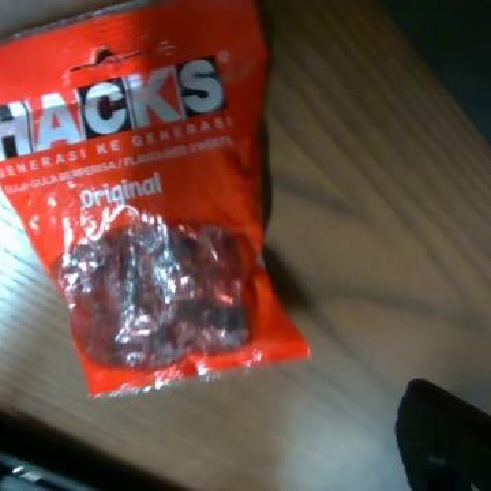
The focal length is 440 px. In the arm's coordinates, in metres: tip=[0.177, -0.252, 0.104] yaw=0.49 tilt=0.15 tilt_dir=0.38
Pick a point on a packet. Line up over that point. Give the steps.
Packet: pixel (107, 107)
Where the gripper would land: (157, 236)
Offset right in the image: about -0.016 m
Offset up in the image: about 0.047 m
Image right, in the arm's axes = (cos(yaw), sin(yaw)) = (cos(0.49), sin(0.49)) = (0.882, 0.471)
Image up, in the arm's axes = (-sin(yaw), cos(yaw)) = (-0.471, 0.882)
Move = offset right * image right + offset up * image up = -0.016 * (0.882, 0.471) + 0.047 * (-0.471, 0.882) = (-0.036, 0.034) m
New position = tip + move = (0.177, -0.252) + (-0.036, 0.034) = (0.141, -0.218) m
Distance to move = sqrt((-0.036)^2 + 0.034^2) = 0.050 m
Lined up before the move (within 0.02 m)? 0.050 >= 0.02, so no
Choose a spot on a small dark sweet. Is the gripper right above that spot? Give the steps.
Small dark sweet: pixel (152, 280)
Where the gripper would land: (157, 236)
Offset right in the image: about -0.002 m
Offset up in the image: about -0.017 m
Image right, in the arm's axes = (cos(yaw), sin(yaw)) = (cos(0.49), sin(0.49)) = (0.882, 0.471)
Image up, in the arm's axes = (-sin(yaw), cos(yaw)) = (-0.471, 0.882)
Move = offset right * image right + offset up * image up = -0.002 * (0.882, 0.471) + (-0.017) * (-0.471, 0.882) = (0.006, -0.016) m
New position = tip + move = (0.177, -0.252) + (0.006, -0.016) = (0.183, -0.268) m
Distance to move = sqrt(0.006^2 + (-0.016)^2) = 0.017 m
Lined up (within 0.02 m)? 0.017 < 0.02, so yes
